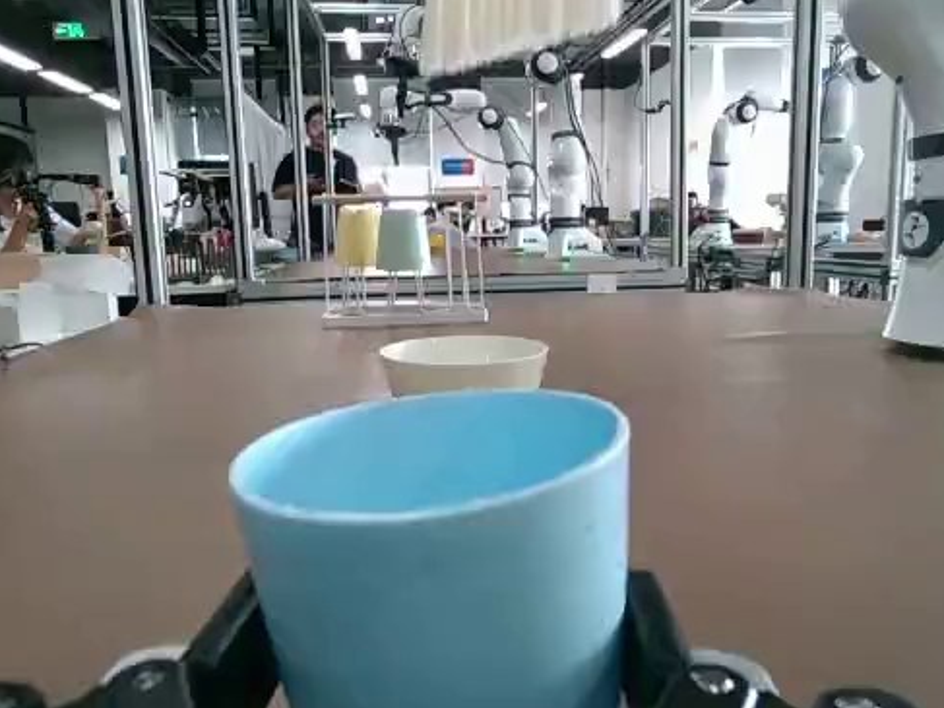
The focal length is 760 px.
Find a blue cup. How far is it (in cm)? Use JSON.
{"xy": [435, 538], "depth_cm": 10.1}
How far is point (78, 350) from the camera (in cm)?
86.5
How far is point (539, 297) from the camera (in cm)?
129.9
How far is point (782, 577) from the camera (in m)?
0.285
